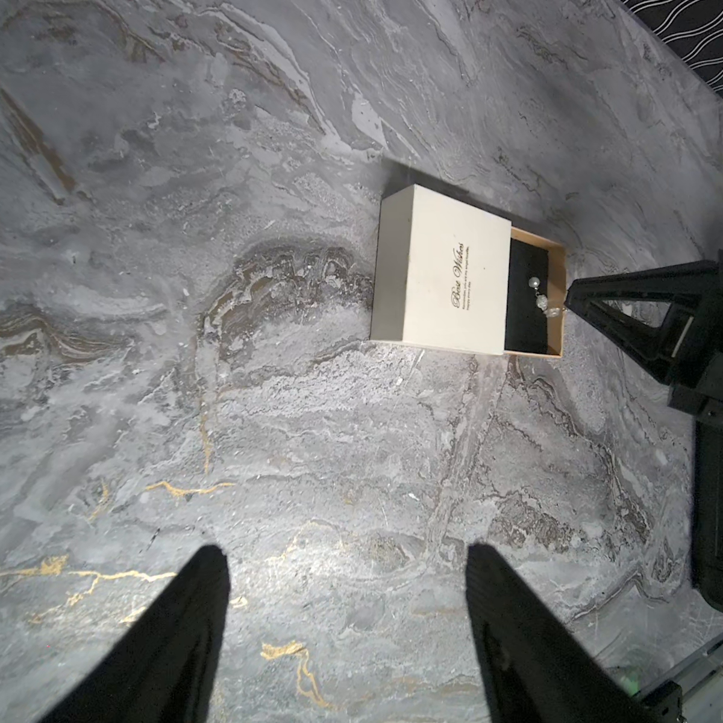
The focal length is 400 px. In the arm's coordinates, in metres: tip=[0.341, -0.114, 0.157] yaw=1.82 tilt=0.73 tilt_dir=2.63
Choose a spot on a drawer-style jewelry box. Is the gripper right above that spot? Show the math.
Drawer-style jewelry box: pixel (443, 276)
Spot straight below the gripper: (208, 449)
Offset right in the picture ≈ 0.136 m
Offset up in the picture ≈ 0.095 m
Picture right, in the arm's axes = (cos(yaw), sin(yaw)) = (cos(1.82), sin(1.82)) = (-0.247, 0.969)
Picture up, in the arm's axes = (-sin(yaw), cos(yaw)) = (-0.969, -0.247)
Move = offset right × picture right + offset up × picture up = 0.136 × (-0.247, 0.969) + 0.095 × (-0.969, -0.247) = (-0.126, 0.108) m
New position = tip + move = (0.341, -0.114) + (-0.126, 0.108) = (0.215, -0.006) m
Distance to move = √((-0.126)² + 0.108²) = 0.166 m
Lined up (within 0.02 m)? 0.166 ≥ 0.02, so no
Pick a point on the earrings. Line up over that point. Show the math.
Earrings: pixel (540, 297)
Spot straight below the gripper: (208, 449)
Offset right in the picture ≈ 0.256 m
Offset up in the picture ≈ 0.093 m
Picture right, in the arm's axes = (cos(yaw), sin(yaw)) = (cos(1.82), sin(1.82)) = (-0.247, 0.969)
Picture up, in the arm's axes = (-sin(yaw), cos(yaw)) = (-0.969, -0.247)
Move = offset right × picture right + offset up × picture up = 0.256 × (-0.247, 0.969) + 0.093 × (-0.969, -0.247) = (-0.153, 0.225) m
New position = tip + move = (0.341, -0.114) + (-0.153, 0.225) = (0.188, 0.111) m
Distance to move = √((-0.153)² + 0.225²) = 0.272 m
Lined up already (within 0.02 m)? 0.272 ≥ 0.02, so no
